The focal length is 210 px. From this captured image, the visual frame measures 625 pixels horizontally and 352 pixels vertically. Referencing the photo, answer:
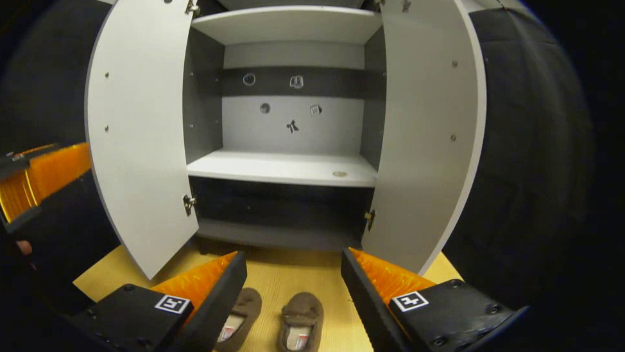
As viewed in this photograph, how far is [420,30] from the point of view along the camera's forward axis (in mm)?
207

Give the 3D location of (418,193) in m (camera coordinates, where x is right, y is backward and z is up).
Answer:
(0.160, -0.281, -0.031)

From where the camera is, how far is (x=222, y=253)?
56.9cm

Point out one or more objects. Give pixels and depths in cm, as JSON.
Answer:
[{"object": "shoe cabinet", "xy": [289, 167], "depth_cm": 51.7}, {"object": "yellow floor", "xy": [282, 276], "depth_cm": 51.7}]

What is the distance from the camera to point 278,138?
706mm

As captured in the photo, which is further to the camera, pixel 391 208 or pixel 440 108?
pixel 391 208

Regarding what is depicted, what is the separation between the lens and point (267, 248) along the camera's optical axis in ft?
2.061

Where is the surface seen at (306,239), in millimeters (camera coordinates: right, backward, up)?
(-13, -528, -192)

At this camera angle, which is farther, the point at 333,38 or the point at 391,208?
the point at 333,38

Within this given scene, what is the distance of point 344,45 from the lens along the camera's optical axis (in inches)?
22.68

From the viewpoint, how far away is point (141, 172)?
275 millimetres

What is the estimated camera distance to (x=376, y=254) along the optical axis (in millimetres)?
405

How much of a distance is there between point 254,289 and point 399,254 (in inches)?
14.06

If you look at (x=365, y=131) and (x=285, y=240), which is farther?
(x=365, y=131)

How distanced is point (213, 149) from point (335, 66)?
53.0 centimetres

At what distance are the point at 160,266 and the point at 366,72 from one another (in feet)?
2.787

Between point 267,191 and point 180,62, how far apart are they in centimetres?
56.6

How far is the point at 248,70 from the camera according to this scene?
1.980ft
